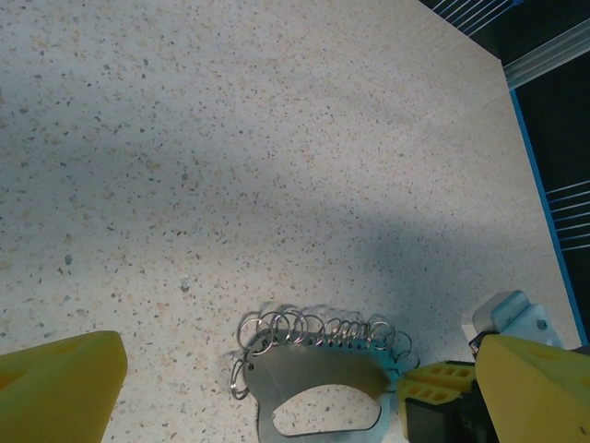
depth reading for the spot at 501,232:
50.4 cm
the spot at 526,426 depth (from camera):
7.5 cm
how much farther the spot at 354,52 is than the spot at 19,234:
22.3 cm
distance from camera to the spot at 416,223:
38.4 cm
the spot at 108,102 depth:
22.2 cm
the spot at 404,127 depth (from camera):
42.0 cm
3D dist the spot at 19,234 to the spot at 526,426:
21.6 cm
